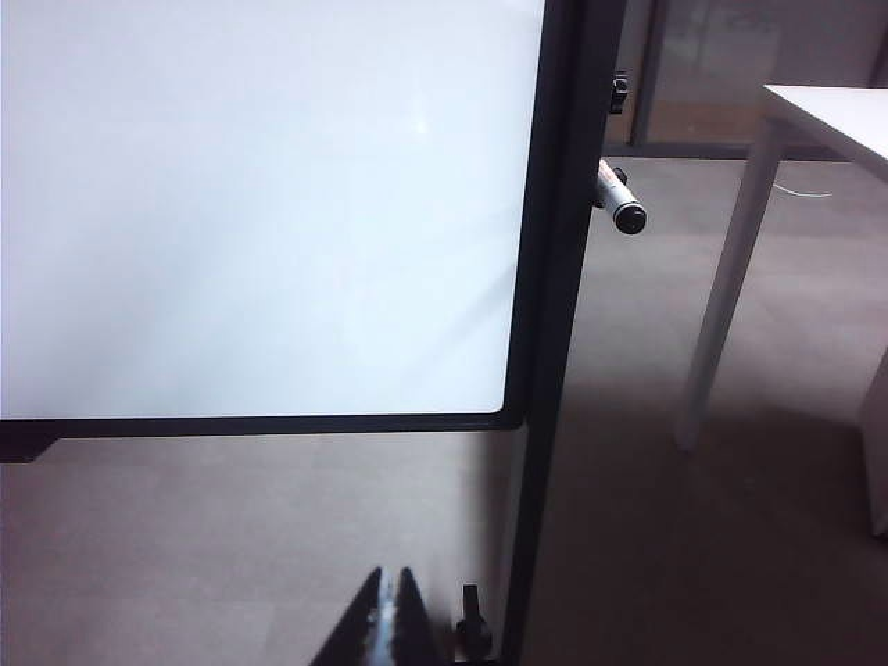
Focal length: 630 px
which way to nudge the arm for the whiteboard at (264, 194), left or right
Left.

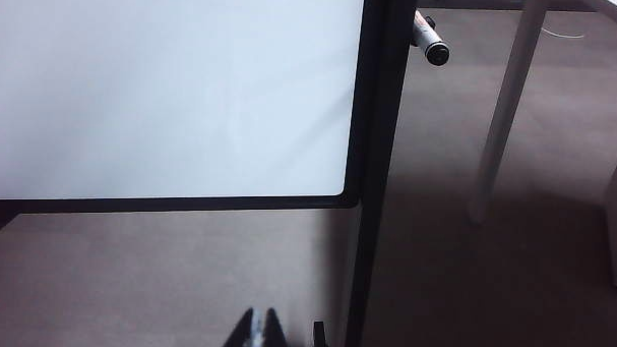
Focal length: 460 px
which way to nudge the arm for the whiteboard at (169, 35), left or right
Left.

